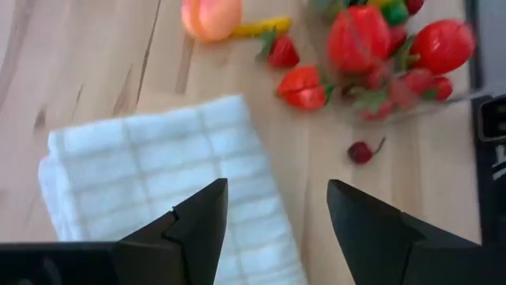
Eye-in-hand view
Between the small red strawberry seen at (280,54) and the cloth seen at (125,165), which object is the farther one from the gripper's fingertips?
(A) the small red strawberry (B) the cloth
-> A
To reach the red fruit seen at (445,43), which way would the small red strawberry seen at (280,54) need to slide across the image, right or left?
(A) left (B) right
-> B
If the gripper were moved 12 cm forward, would its fingertips pass beyond the red fruit seen at (445,43)?
(A) No (B) Yes
-> A
To put the cloth seen at (125,165) at the red fruit seen at (445,43), which way in the frame must it move? Choose up or down.
(A) up (B) down
-> A
